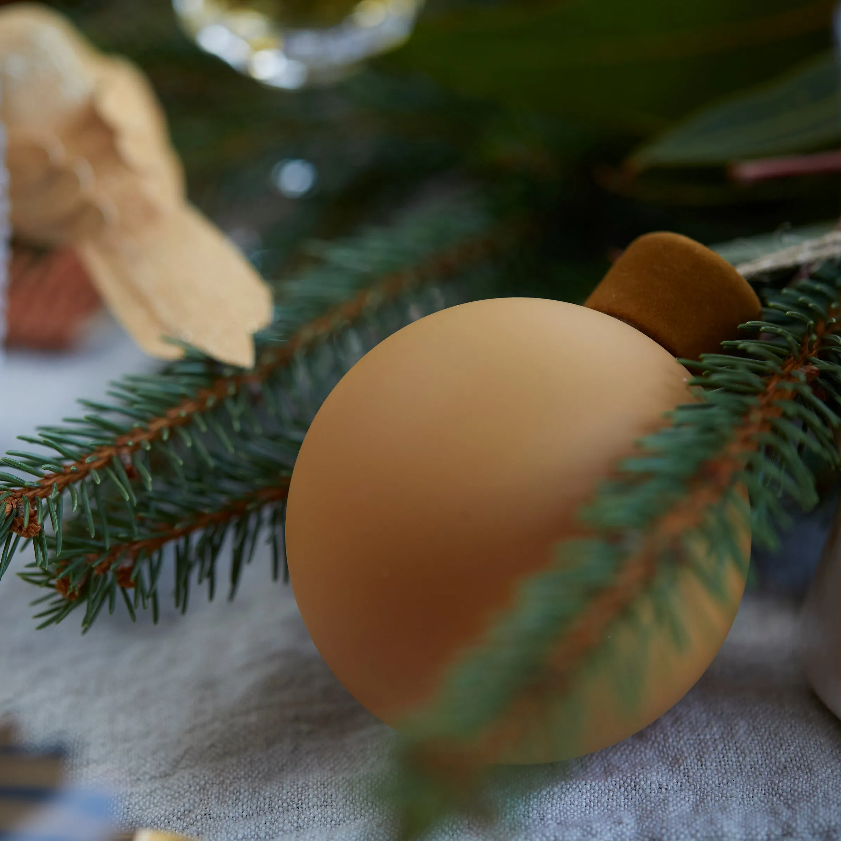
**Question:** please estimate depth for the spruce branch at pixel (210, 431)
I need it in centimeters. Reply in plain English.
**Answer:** The distance from the camera to the spruce branch at pixel (210, 431) is 30.3 cm.

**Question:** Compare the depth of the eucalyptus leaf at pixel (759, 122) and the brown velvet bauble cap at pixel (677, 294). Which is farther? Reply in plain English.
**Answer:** Seen from the camera, of the eucalyptus leaf at pixel (759, 122) and the brown velvet bauble cap at pixel (677, 294) the further one is the eucalyptus leaf.

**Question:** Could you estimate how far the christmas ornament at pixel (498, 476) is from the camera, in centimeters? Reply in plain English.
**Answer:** The christmas ornament at pixel (498, 476) lies at roughly 23.5 cm from the camera.

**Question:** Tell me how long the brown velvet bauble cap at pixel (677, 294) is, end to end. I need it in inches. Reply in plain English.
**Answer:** A ruler laid along the brown velvet bauble cap at pixel (677, 294) would read about 1.1 in.

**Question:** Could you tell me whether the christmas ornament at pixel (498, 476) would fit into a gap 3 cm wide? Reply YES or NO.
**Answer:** NO

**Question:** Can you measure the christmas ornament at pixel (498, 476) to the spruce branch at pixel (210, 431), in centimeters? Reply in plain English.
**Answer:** The distance from the christmas ornament at pixel (498, 476) to the spruce branch at pixel (210, 431) is 8.6 cm.

